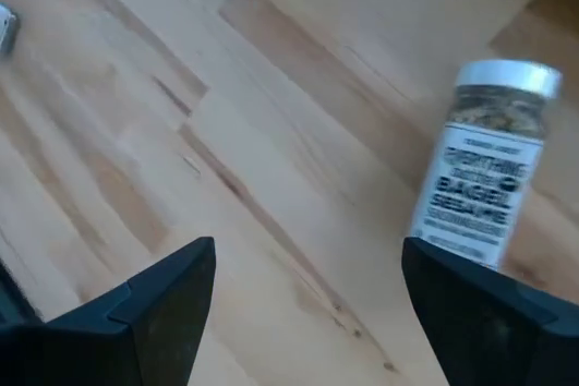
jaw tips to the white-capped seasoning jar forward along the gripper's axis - 63 mm.
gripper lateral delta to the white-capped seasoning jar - 89 mm right.
